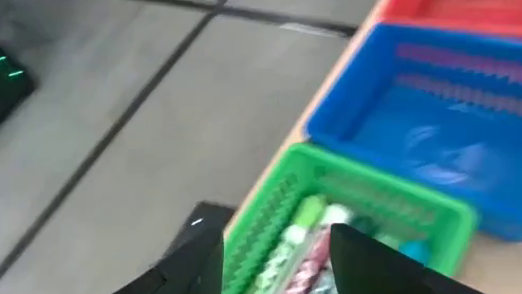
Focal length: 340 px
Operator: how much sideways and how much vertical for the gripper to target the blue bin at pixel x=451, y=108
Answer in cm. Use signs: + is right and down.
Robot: (14.5, -2.0)
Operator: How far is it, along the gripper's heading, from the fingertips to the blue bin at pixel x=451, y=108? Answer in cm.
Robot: 16.7
